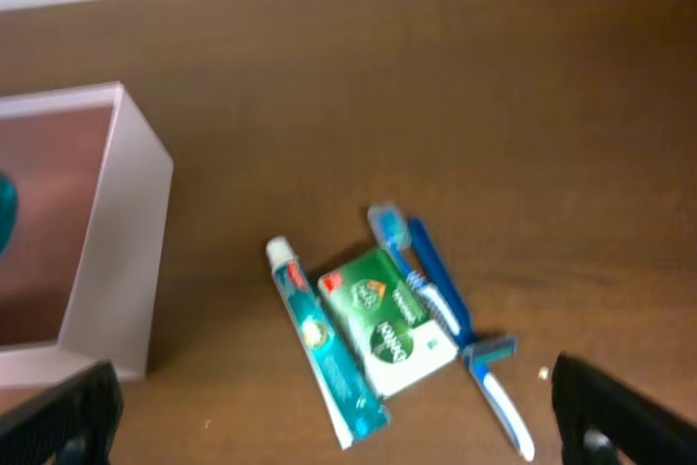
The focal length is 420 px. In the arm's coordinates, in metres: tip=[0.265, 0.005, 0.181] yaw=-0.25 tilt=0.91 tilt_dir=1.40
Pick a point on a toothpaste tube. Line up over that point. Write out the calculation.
Toothpaste tube: pixel (359, 415)
Spot straight below the gripper: (351, 423)
Error right in the picture ~ 0.005 m
Error up in the picture ~ 0.005 m
Picture right, in the arm's axes = (cos(yaw), sin(yaw)) = (cos(-0.25), sin(-0.25)) = (0.969, -0.247)
Picture up, in the arm's axes = (-sin(yaw), cos(yaw)) = (0.247, 0.969)
Move = error right * picture right + error up * picture up = 0.005 * (0.969, -0.247) + 0.005 * (0.247, 0.969) = (0.006, 0.004) m
Target = tip + move = (0.265, 0.005) + (0.006, 0.004) = (0.271, 0.009) m
Distance to move = sqrt(0.006**2 + 0.004**2) = 0.007 m
Lined up to begin with (within 0.02 m)? 0.007 < 0.02, so yes
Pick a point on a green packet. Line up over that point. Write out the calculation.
Green packet: pixel (403, 344)
Spot straight below the gripper: (351, 423)
Error right in the picture ~ 0.034 m
Error up in the picture ~ 0.044 m
Picture right, in the arm's axes = (cos(yaw), sin(yaw)) = (cos(-0.25), sin(-0.25)) = (0.969, -0.247)
Picture up, in the arm's axes = (-sin(yaw), cos(yaw)) = (0.247, 0.969)
Move = error right * picture right + error up * picture up = 0.034 * (0.969, -0.247) + 0.044 * (0.247, 0.969) = (0.044, 0.034) m
Target = tip + move = (0.265, 0.005) + (0.044, 0.034) = (0.309, 0.039) m
Distance to move = sqrt(0.044**2 + 0.034**2) = 0.056 m
Lined up to begin with (within 0.02 m)? 0.056 >= 0.02, so no
